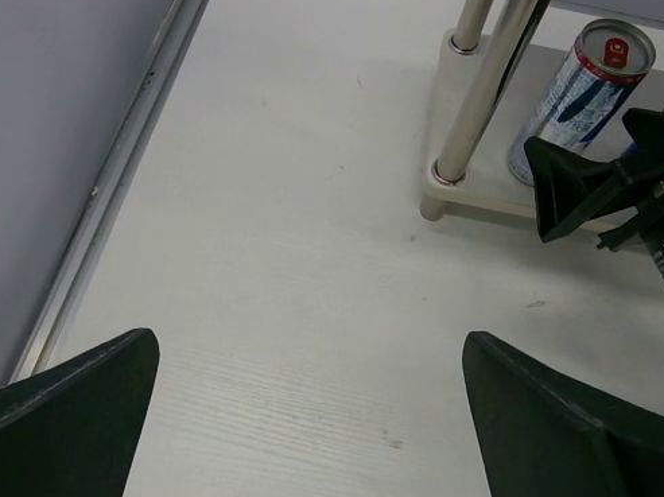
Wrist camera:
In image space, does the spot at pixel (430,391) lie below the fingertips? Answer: yes
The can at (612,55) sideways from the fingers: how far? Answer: 0.188 m to the right
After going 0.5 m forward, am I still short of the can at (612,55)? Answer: no
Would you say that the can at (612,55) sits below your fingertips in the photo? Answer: no
